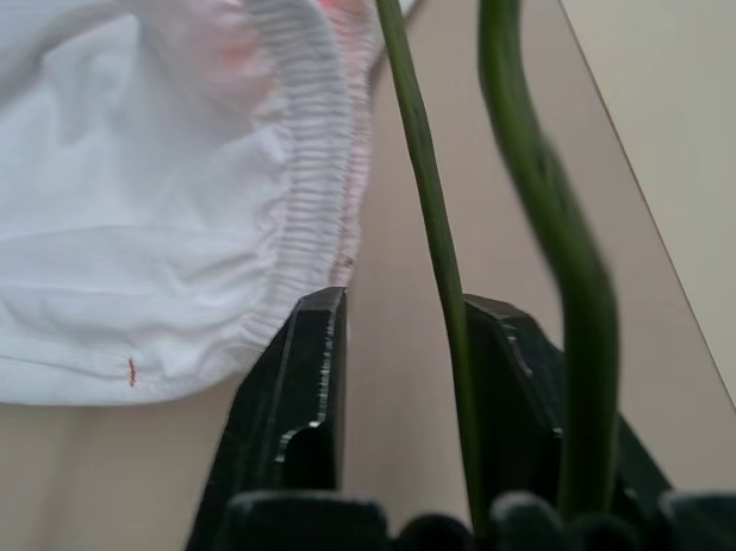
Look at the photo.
### Work out which of the point at (139, 380) and the point at (630, 437) is closer to the camera.
The point at (630, 437).

### whether the point at (281, 206) is farther from the viewer than the point at (490, 323)
Yes.

### I need to know: is the point at (482, 412) over 4cm from the camera?
Yes.

### Does the point at (89, 380) or the point at (16, 64) sit farther from the camera?
The point at (16, 64).

